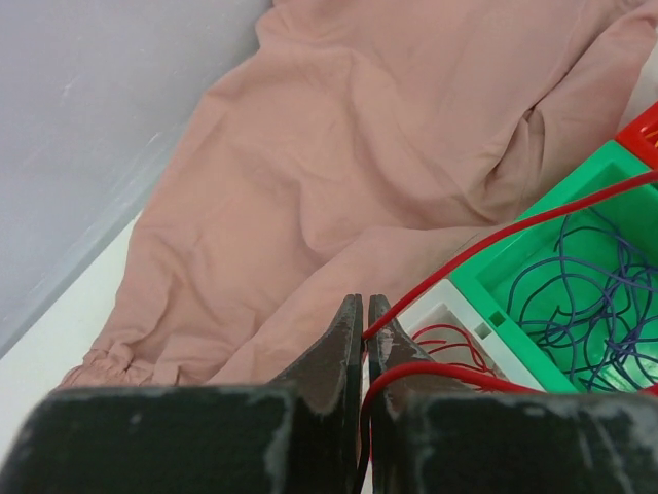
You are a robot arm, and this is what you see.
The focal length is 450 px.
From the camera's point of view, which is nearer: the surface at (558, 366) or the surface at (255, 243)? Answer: the surface at (558, 366)
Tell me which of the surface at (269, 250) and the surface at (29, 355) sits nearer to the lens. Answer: the surface at (269, 250)
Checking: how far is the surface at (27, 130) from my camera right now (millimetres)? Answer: 346 mm
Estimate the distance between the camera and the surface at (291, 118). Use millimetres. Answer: 368 mm
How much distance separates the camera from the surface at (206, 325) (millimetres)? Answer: 348 mm
